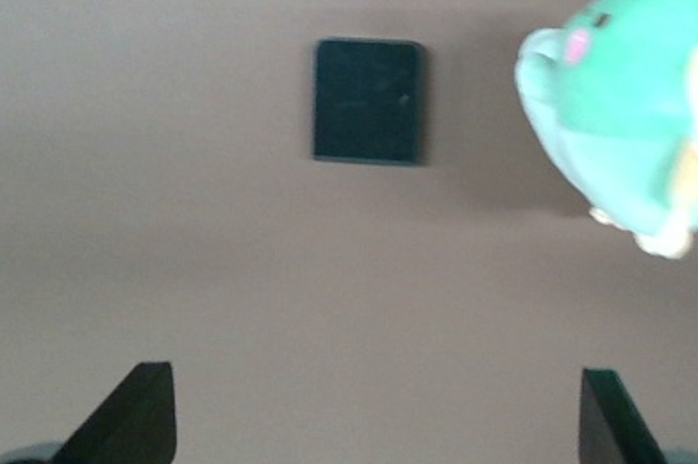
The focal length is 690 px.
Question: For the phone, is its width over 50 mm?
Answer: yes

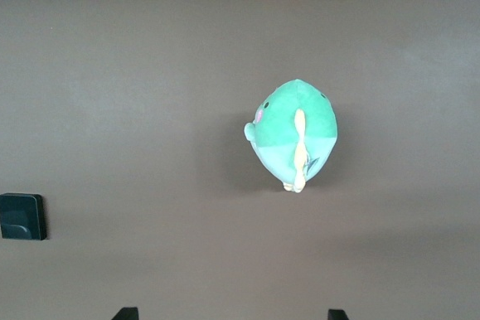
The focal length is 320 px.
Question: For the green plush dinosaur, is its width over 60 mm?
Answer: yes

